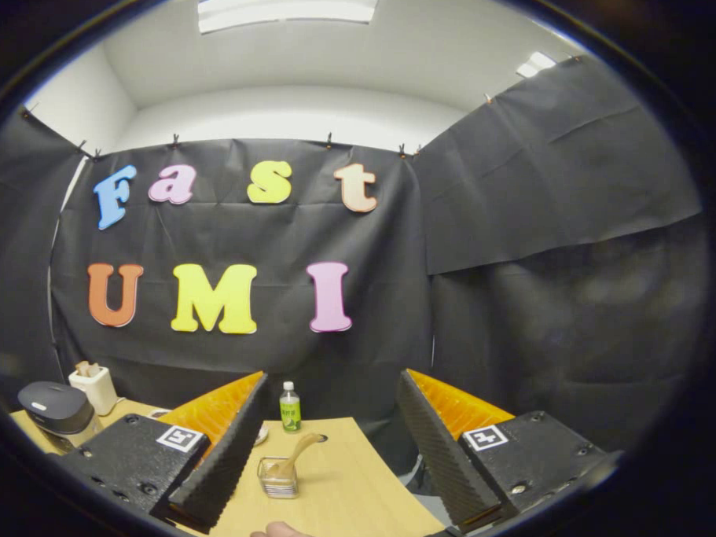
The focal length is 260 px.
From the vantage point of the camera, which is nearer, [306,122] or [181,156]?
[181,156]

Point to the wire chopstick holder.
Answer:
(277, 477)

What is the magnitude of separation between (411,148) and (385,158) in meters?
0.251

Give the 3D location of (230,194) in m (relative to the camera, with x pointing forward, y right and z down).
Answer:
(0.909, -0.517, -0.354)

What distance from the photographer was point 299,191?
101.7 centimetres

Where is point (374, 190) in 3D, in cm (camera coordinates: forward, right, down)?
(110.6, 8.1, -40.2)

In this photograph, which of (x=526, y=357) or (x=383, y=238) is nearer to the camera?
(x=526, y=357)

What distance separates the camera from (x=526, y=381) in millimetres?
573

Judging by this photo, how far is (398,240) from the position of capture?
3.512 feet

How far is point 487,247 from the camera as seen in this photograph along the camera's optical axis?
789 millimetres

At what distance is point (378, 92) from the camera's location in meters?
1.775

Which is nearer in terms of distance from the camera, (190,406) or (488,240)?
(190,406)

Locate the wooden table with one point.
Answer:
[338, 499]

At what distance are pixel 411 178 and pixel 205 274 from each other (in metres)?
1.045

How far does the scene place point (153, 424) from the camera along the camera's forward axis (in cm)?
5.4

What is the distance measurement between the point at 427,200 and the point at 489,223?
38.5 cm

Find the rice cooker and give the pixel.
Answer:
(55, 405)

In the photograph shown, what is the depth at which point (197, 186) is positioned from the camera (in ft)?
2.842

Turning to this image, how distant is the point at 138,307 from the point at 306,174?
3.139 feet

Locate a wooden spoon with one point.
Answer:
(297,450)

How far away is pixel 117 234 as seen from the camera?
0.697 metres
